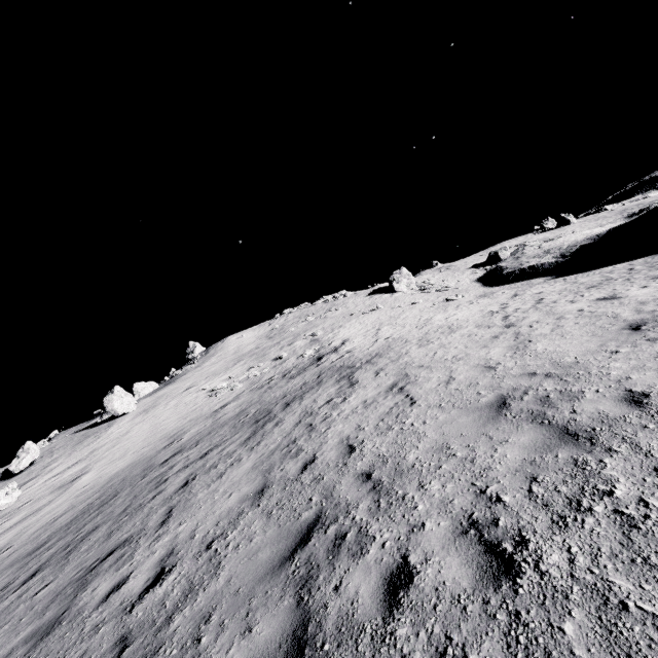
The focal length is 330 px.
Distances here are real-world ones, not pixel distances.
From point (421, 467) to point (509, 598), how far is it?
251cm

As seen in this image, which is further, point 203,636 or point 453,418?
point 453,418

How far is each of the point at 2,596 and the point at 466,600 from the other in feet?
38.5

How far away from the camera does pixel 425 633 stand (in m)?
2.79

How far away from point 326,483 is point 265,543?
4.66 feet

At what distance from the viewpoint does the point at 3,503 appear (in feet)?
56.2

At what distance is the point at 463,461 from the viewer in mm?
4918

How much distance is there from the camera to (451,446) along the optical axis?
545 cm

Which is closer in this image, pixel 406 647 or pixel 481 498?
pixel 406 647

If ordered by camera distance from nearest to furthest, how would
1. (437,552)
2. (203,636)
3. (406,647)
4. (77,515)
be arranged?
(406,647), (437,552), (203,636), (77,515)

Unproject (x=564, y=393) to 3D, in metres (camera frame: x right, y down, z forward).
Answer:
(4.00, 1.09, 5.57)

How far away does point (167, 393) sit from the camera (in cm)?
3053

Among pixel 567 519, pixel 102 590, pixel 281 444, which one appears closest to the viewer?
pixel 567 519

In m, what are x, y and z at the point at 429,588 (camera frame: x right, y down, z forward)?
(0.96, 2.50, 3.17)

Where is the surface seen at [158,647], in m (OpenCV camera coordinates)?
(-2.16, 4.05, 4.18)

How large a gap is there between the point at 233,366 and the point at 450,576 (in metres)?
30.6

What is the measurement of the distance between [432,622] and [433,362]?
8.47m

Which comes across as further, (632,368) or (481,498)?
(632,368)

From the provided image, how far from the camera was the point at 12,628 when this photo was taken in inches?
257

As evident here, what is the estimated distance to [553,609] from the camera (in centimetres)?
252

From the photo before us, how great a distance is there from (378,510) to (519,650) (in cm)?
240

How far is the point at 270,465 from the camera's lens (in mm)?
8188

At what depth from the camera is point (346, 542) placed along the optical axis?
435 cm
